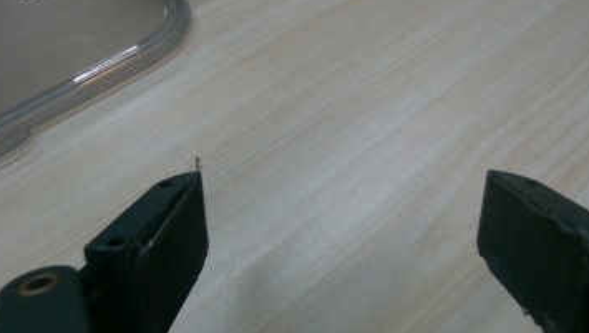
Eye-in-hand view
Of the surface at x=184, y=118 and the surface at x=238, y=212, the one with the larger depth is the surface at x=184, y=118.
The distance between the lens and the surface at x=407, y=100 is 0.157 m.
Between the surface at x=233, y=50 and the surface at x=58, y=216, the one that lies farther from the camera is the surface at x=233, y=50.
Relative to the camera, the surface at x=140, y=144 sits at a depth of 0.160 m.
